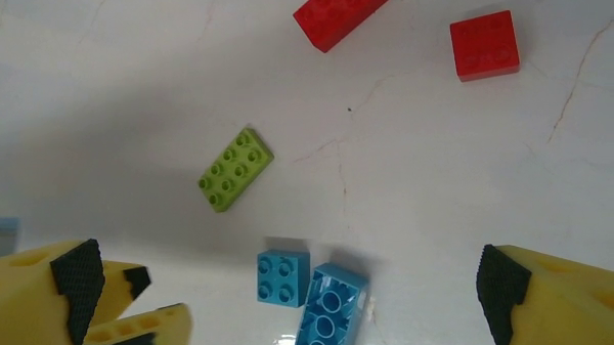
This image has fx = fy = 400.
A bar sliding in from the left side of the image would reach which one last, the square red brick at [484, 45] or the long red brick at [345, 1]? The square red brick
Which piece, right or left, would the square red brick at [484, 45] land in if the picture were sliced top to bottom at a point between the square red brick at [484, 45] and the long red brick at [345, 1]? Right
